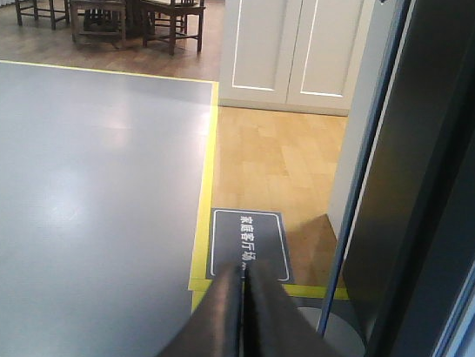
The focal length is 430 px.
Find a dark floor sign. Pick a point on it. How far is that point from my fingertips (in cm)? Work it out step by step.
Where the fingertips would meet: at (243, 282), depth ≈ 12.0 cm
Dark floor sign: at (246, 237), depth ≈ 169.3 cm
Forward = object depth − fingertip depth = 169.3 − 12.0 = 157.3 cm
Right of the fingertips ≈ 1.7 cm
Down from the fingertips ≈ 21.7 cm
Total distance = √(forward² + right² + down²) = √(157.3² + 1.7² + 21.7²) = 158.8 cm
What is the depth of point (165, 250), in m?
1.58
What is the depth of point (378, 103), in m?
0.83
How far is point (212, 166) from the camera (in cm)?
219.3
